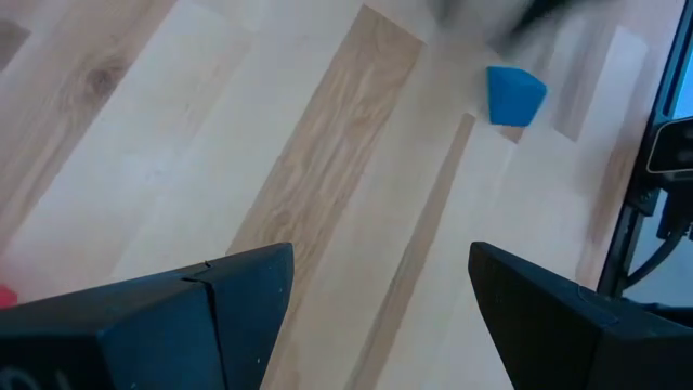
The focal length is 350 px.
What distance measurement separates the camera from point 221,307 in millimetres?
66

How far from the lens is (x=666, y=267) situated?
25.7 centimetres

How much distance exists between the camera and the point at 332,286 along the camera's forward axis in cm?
19.8

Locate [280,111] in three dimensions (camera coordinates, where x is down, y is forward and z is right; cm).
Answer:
(-5.0, 19.9, -3.9)

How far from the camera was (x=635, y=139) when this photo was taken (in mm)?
273

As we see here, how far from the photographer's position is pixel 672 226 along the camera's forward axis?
0.237m

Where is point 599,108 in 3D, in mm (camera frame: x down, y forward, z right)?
(-69, 266, 191)

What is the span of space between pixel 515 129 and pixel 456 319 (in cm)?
13.5

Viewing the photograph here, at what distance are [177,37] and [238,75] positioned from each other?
3.7 cm

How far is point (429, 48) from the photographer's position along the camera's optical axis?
23.0 cm

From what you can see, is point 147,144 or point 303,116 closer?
point 147,144

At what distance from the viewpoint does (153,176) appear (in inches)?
7.02

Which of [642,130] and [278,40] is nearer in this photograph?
[278,40]

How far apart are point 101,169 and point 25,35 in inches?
2.88

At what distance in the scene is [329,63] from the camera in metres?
0.210

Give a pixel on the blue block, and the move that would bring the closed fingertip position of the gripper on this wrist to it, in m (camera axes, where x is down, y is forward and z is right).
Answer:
[514,93], offset (-0.092, 0.133, 0.104)

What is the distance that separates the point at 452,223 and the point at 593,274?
12.0 centimetres

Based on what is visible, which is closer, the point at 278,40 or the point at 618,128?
the point at 278,40
